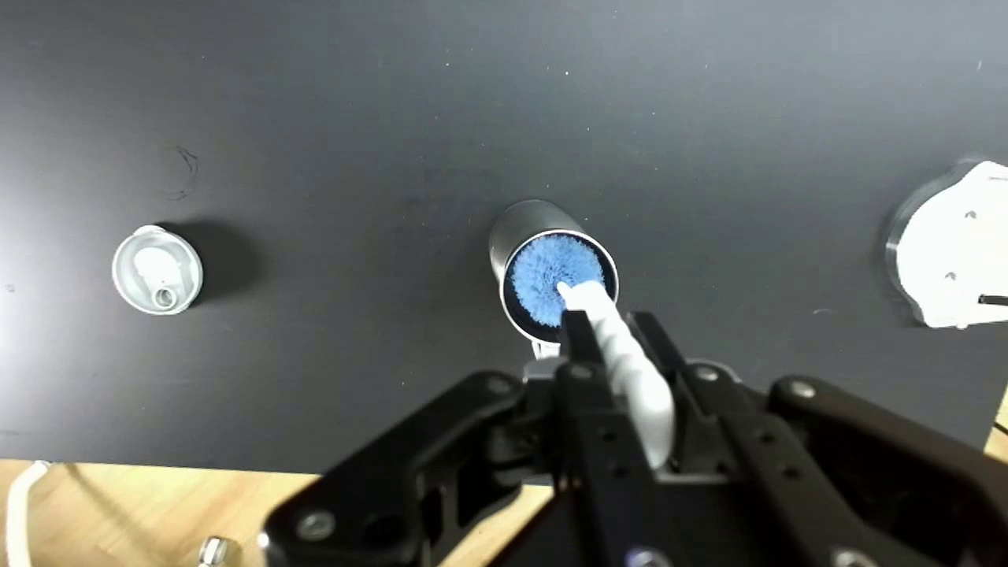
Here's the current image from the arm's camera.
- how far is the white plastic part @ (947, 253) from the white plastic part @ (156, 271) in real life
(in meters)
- 0.863 metres
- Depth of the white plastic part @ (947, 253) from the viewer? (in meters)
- 0.650 metres
